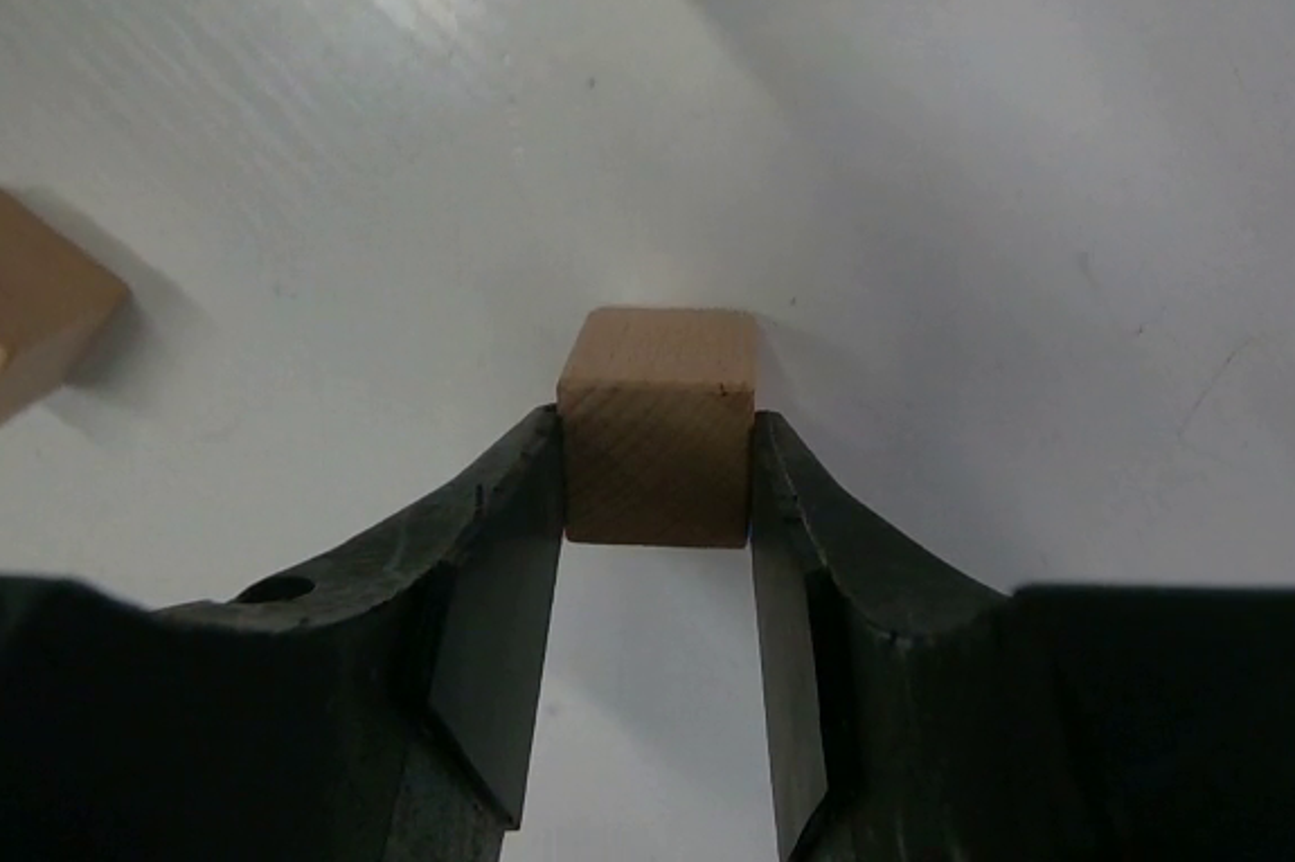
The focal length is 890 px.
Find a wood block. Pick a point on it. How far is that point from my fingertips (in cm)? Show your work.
Where the fingertips would meet: at (657, 429), depth ≈ 14.9 cm
Wood block: at (658, 381), depth ≈ 13.4 cm
Forward = object depth - fingertip depth = 13.4 - 14.9 = -1.5 cm
Right of the fingertips ≈ 0.1 cm
Down from the fingertips ≈ -0.9 cm
Total distance = √(forward² + right² + down²) = √((-1.5)² + 0.1² + (-0.9)²) = 1.8 cm
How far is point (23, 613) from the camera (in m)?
0.034
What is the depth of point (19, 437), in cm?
18.0
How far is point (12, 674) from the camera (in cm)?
3.3
